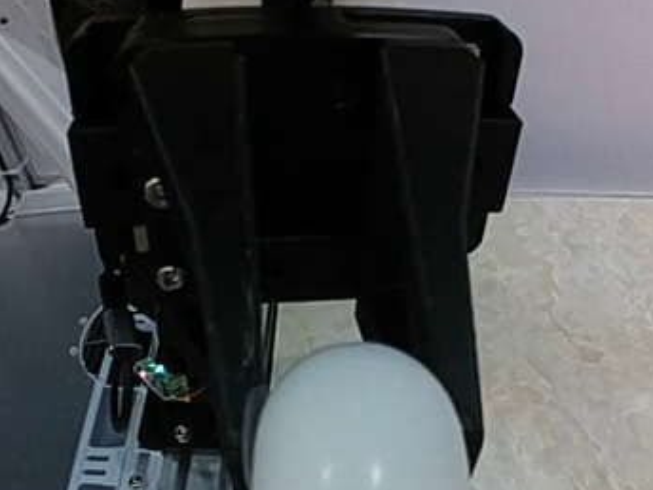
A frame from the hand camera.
What's the camera's distance to the spot at 604,230? [centimetres] Return JSON.
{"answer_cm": 53.5}
Next, the distance between the spot at 646,82 and the spot at 551,234. [centimetres] Return JSON.
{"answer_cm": 17.2}
Is the distance from the camera to the spot at 475,420 smaller than the distance from the camera to the spot at 76,371? Return JSON.
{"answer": true}
how far between the spot at 242,21 and the spot at 76,371
[centimetres] Return JSON.
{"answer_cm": 41.5}
The spot at 646,82 is how far from the camera? [centimetres] Return JSON.
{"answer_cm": 53.2}
delta depth the spot at 551,234 vs the spot at 242,21? [centimetres] Return JSON.
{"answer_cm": 40.9}
